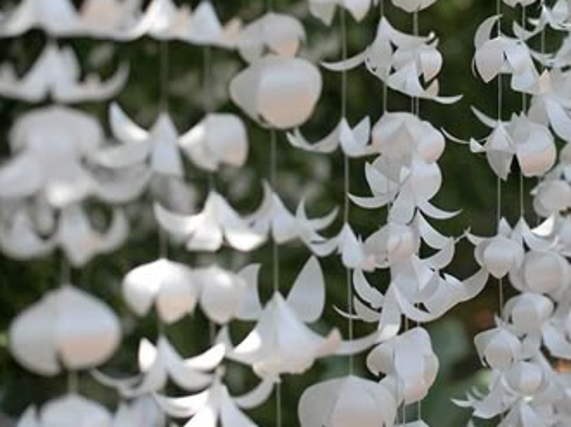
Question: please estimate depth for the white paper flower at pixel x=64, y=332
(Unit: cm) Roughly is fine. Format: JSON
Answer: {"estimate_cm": 112}

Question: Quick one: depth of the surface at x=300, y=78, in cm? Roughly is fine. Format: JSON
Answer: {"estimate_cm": 122}

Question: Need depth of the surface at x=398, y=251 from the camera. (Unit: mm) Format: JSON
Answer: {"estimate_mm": 1377}

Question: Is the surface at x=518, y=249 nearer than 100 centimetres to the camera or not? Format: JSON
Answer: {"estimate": false}

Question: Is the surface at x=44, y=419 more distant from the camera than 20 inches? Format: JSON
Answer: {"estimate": true}

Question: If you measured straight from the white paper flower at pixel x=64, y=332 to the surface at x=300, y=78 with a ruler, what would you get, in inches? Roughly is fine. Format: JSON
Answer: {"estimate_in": 8}

